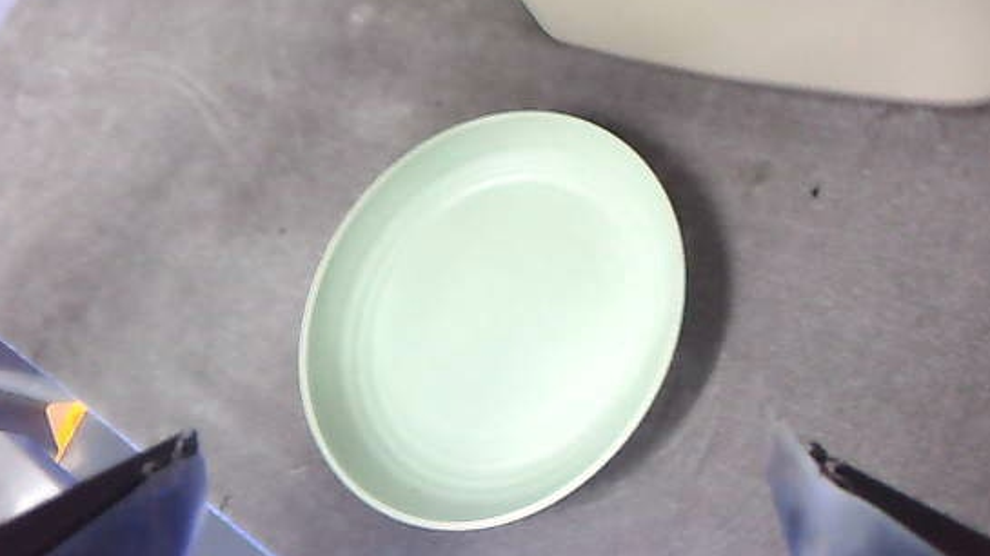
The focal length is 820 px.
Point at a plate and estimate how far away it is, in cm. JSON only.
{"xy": [498, 318], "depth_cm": 38.3}
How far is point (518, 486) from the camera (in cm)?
34.6
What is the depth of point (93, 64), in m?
0.66
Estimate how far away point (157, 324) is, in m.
0.52
